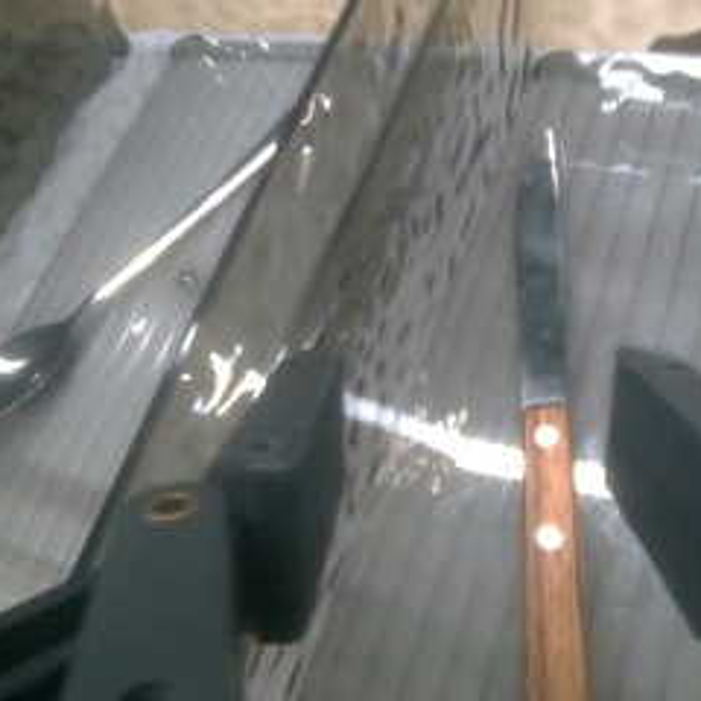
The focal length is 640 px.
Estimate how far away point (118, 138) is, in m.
0.291
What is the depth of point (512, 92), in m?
0.229
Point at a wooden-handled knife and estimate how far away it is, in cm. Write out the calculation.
Position in the image: (547, 407)
Edge pixels: (525, 429), (571, 427)
Apparent size = √((571 - 525)² + (429 - 427)²) = 46 px
Real size ≈ 1.3 cm
Distance = focal length × real size / apparent size = 640 × 1.3 / 46 = 18.1 cm
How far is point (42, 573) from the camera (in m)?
0.208
